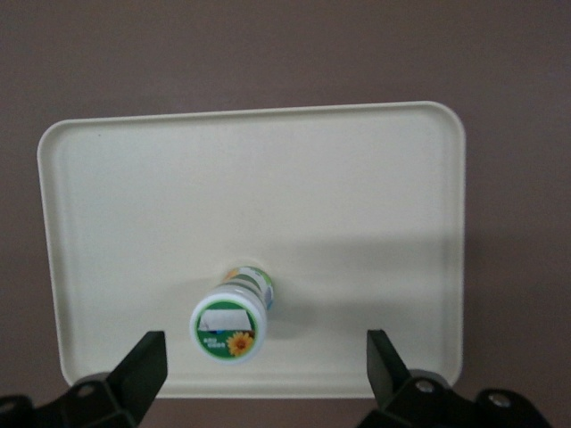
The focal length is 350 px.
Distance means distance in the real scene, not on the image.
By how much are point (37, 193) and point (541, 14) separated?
0.479m

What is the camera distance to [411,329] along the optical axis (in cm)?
31.9

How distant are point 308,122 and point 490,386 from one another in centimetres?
30.1

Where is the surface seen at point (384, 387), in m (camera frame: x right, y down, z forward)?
(0.031, 0.056, 0.111)

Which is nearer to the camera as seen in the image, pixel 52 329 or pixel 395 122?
pixel 395 122

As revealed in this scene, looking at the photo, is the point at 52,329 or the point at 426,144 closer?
the point at 426,144

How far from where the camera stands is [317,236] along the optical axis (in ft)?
1.037

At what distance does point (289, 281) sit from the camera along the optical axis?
32.2 cm

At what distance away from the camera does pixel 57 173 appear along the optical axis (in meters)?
0.322

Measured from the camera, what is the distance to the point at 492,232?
308 mm

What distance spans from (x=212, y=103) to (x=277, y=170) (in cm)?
8.4

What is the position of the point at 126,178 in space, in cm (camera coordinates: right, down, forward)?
(-15.3, -3.4, 32.0)

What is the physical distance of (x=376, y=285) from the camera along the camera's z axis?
317mm

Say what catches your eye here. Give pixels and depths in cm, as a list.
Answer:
- green gum [229, 322]: 22.4 cm

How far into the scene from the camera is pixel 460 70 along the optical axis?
0.296 metres

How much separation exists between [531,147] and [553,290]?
0.432 feet

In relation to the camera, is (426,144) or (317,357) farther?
(317,357)

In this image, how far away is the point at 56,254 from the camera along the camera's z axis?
0.328 meters
